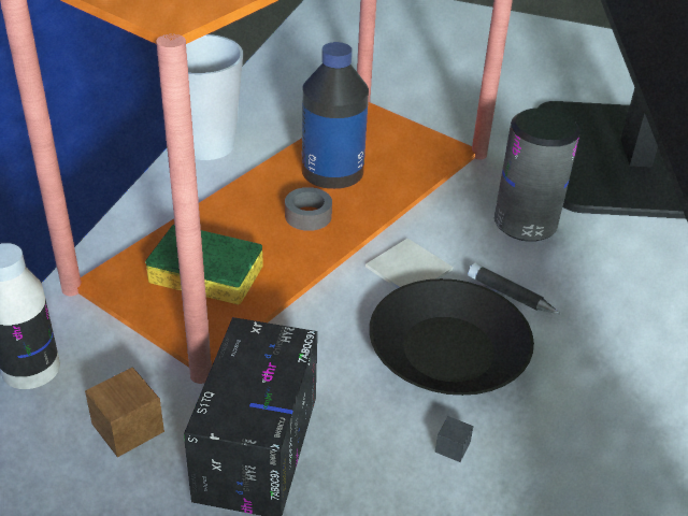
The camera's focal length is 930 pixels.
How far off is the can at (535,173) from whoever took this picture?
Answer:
Close to 88.6 cm.
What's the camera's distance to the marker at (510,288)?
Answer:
The camera is 86.9 cm from the marker at (510,288).
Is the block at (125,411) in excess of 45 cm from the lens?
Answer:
yes
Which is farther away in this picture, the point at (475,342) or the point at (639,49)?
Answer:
The point at (639,49) is the farther one.
